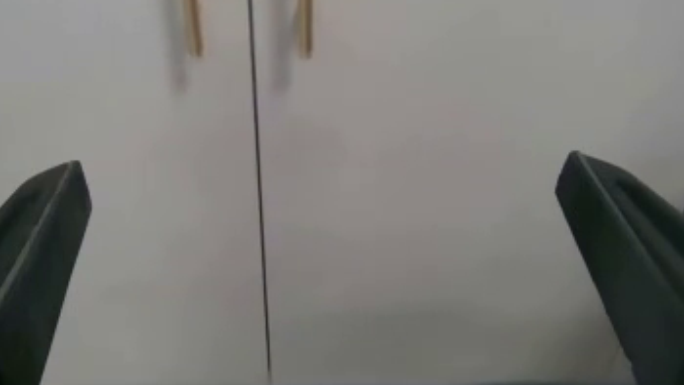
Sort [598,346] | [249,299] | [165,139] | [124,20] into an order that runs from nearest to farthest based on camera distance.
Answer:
[124,20] < [165,139] < [249,299] < [598,346]

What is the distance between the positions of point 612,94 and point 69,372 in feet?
1.954

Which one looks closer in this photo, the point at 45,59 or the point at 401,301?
the point at 45,59

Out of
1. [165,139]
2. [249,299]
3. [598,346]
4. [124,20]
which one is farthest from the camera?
[598,346]

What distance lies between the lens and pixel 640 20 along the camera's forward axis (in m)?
0.481

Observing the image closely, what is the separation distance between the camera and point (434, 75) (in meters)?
0.494

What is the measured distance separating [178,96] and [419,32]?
184 millimetres

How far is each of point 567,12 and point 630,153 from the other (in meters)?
0.148

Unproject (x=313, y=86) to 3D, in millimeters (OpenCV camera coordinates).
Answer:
(-22, -80, 490)

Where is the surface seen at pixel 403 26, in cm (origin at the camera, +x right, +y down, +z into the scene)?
(4.3, -11.8, 46.8)

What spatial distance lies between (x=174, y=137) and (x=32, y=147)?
117mm

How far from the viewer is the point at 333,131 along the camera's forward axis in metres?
0.517

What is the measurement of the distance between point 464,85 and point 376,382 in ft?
1.232

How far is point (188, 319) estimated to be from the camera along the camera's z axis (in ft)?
2.096

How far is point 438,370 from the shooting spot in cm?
72.4

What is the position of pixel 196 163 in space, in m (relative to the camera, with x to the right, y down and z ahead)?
(-0.120, -0.024, 0.524)

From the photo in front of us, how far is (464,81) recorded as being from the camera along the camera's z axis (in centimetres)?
50.0

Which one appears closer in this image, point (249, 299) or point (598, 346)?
point (249, 299)

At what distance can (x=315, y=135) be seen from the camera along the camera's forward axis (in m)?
0.518

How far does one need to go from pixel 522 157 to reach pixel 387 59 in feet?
0.491

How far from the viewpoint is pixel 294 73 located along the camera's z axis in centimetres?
48.2

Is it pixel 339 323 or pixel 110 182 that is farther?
pixel 339 323

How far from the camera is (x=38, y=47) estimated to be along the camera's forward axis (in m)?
0.450
